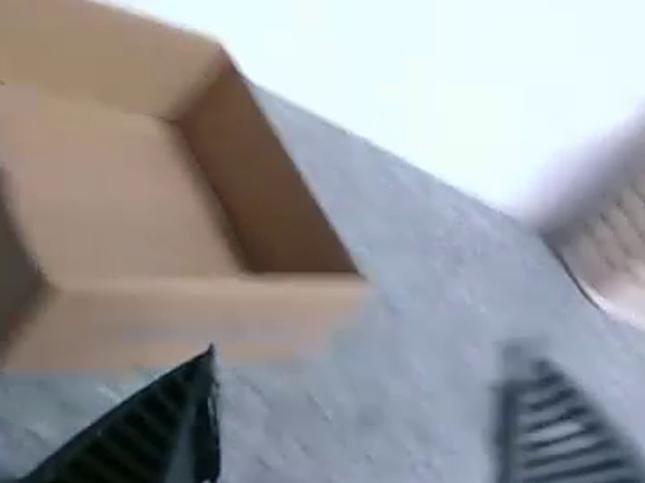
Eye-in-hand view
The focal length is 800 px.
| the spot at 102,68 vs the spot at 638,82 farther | the spot at 638,82 |
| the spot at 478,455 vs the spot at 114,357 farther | the spot at 478,455 |
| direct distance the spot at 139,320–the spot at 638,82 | 48.0 cm |
